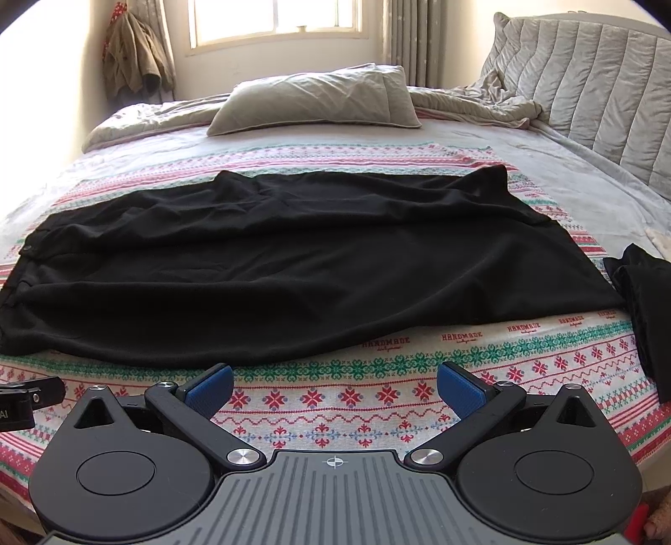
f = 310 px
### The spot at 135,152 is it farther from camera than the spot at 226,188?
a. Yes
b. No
a

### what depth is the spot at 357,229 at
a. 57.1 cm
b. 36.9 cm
b

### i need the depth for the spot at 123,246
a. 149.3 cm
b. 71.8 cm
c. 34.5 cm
c

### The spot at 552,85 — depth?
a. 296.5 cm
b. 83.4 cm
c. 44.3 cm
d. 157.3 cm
b

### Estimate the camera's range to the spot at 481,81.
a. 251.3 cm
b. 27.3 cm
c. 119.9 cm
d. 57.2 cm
c

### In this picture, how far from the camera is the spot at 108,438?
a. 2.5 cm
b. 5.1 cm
b

